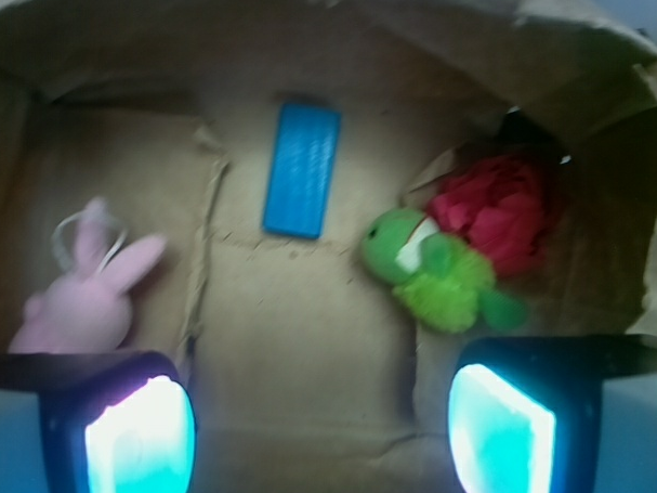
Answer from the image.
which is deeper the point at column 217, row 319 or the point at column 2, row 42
That's the point at column 217, row 319.
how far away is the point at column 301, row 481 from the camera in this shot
Estimated at 17.8 centimeters.
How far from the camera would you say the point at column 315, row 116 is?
About 17.9 centimeters from the camera.
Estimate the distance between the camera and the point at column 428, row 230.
I'd say 15.3 centimeters.
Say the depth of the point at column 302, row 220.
17.7 centimeters, roughly.
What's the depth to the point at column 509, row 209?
14.8 centimeters or so.
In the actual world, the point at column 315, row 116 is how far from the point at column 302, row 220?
Around 5.3 centimeters.
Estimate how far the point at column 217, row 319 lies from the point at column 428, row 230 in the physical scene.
Roughly 11.3 centimeters in a straight line.
